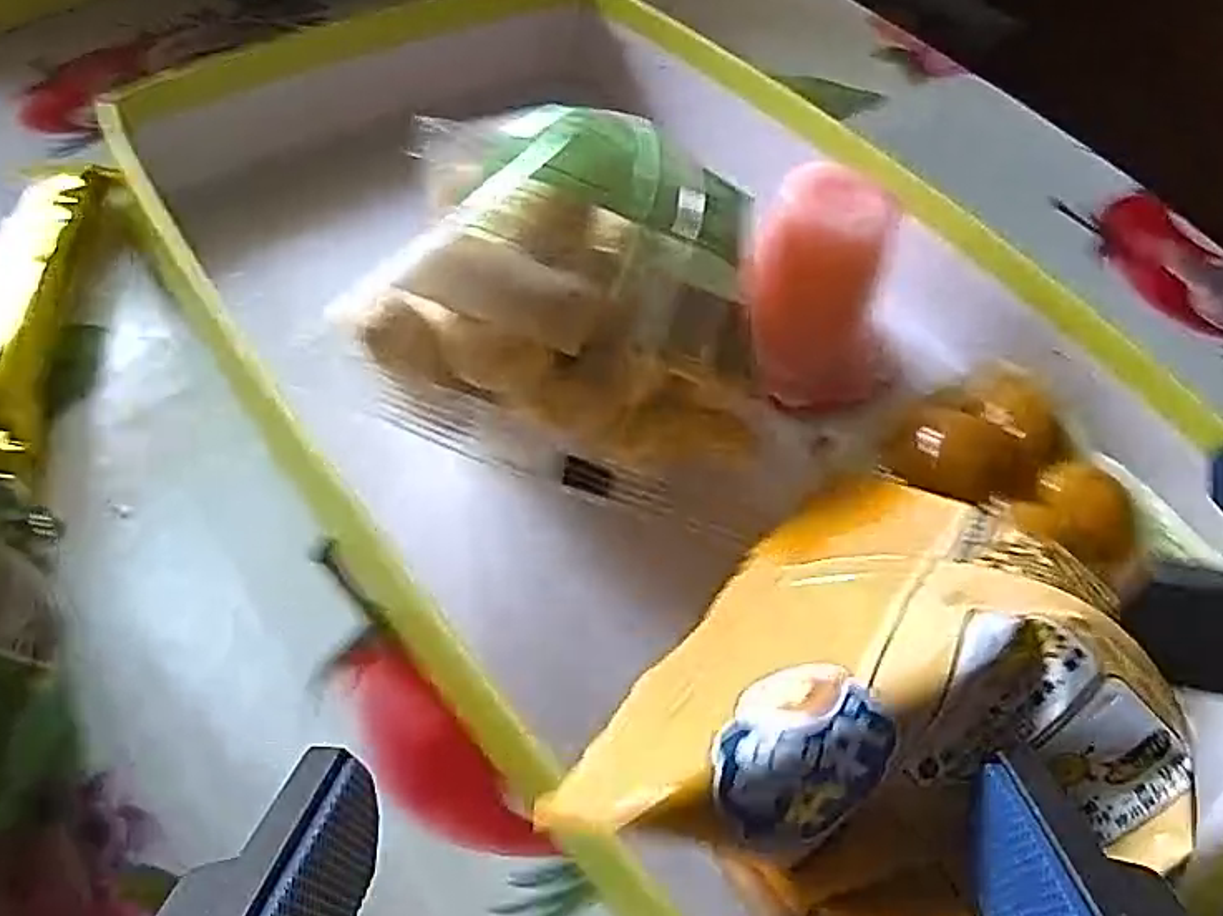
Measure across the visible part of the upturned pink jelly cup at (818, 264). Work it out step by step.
True size ≈ 5.4 cm
Endpoints: (803, 413), (830, 160)
Apparent size = sqrt((830 - 803)^2 + (413 - 160)^2) = 254 px
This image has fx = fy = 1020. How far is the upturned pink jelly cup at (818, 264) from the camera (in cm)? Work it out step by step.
Depth = focal length * true size / apparent size = 1020 * 5.4 / 254 = 21.7 cm
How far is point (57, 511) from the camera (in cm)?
17.8
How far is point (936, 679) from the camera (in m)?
0.111
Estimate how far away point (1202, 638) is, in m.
0.123
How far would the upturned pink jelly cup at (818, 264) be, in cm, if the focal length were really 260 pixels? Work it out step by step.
Depth = focal length * true size / apparent size = 260 * 5.4 / 254 = 5.5 cm
